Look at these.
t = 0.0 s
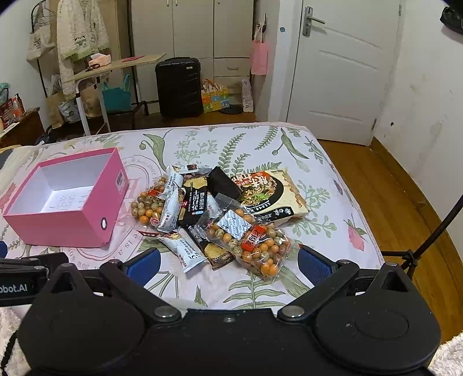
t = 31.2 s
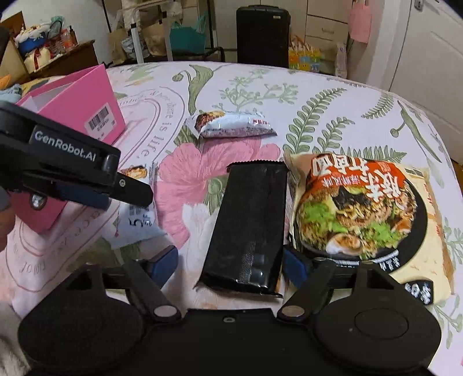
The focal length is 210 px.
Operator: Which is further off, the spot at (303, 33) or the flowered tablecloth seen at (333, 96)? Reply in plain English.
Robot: As for the spot at (303, 33) and the flowered tablecloth seen at (333, 96), the farther away is the spot at (303, 33).
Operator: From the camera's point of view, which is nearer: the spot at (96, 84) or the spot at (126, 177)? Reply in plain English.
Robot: In this photo, of the spot at (96, 84) and the spot at (126, 177), the one closer to the camera is the spot at (126, 177).
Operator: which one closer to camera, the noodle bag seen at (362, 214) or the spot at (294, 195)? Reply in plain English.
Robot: Of the noodle bag seen at (362, 214) and the spot at (294, 195), the one in front from the camera's view is the noodle bag seen at (362, 214).
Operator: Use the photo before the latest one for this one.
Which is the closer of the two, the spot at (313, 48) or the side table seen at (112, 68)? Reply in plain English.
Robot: Between the side table seen at (112, 68) and the spot at (313, 48), the nearer to the camera turns out to be the side table seen at (112, 68).
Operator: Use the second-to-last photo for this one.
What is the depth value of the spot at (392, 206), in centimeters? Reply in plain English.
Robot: Judging by eye, the spot at (392, 206) is 113 centimeters from the camera.
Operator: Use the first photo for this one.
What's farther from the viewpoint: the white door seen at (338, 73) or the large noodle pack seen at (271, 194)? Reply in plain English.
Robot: Between the white door seen at (338, 73) and the large noodle pack seen at (271, 194), the more distant from the lens is the white door.
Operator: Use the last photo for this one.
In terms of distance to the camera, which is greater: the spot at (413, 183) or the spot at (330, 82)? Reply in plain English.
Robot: Looking at the spot at (413, 183) and the spot at (330, 82), the one further back is the spot at (330, 82).
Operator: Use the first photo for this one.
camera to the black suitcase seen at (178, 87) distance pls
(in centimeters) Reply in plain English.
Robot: The estimated depth of the black suitcase seen at (178, 87) from the camera is 158 centimeters.
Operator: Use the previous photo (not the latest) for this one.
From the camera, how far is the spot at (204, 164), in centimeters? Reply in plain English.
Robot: From where the picture was taken, the spot at (204, 164) is about 57 centimeters away.
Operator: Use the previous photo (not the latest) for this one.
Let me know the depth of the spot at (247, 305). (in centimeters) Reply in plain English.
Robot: Looking through the camera, the spot at (247, 305) is about 32 centimeters away.
